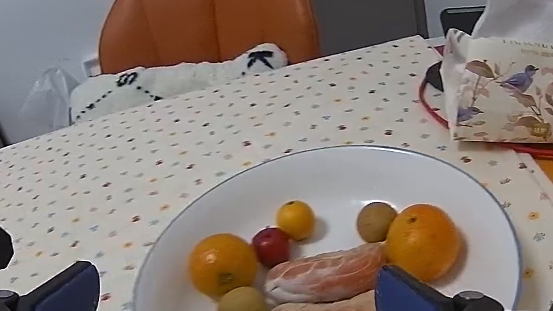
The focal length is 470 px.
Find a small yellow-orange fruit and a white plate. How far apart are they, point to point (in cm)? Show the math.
Small yellow-orange fruit: at (295, 220), depth ~ 29.0 cm
White plate: at (441, 175), depth ~ 26.7 cm
Difference in the image plane ~ 9.3 cm
Depth difference = 29.0 - 26.7 = 2.3 cm
Straight-line distance = sqrt(difference in the image plane**2 + depth difference**2) = sqrt(9.3**2 + 2.3**2) = 9.6 cm
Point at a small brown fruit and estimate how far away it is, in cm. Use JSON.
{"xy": [243, 305], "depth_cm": 23.8}
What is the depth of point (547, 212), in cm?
24.9
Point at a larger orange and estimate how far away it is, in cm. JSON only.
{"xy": [423, 242], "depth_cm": 22.5}
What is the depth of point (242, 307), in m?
0.24
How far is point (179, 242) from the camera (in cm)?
28.9
